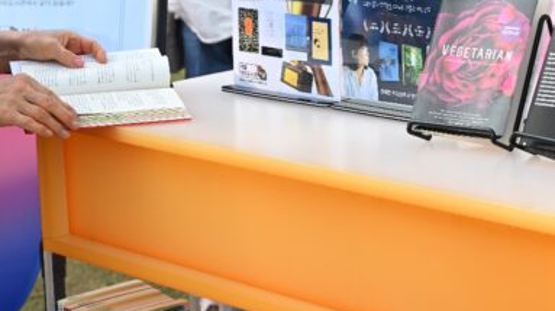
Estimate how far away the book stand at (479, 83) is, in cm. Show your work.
Edge pixels: (500, 0), (460, 135)
Physical size ≈ 22.5 cm
Size in the image = sqrt((500 - 460)^2 + (135 - 0)^2) = 141 px
Focal length ≈ 1480 px
Depth = focal length * physical size / size in the image = 1480 * 22.5 / 141 = 236.2 cm
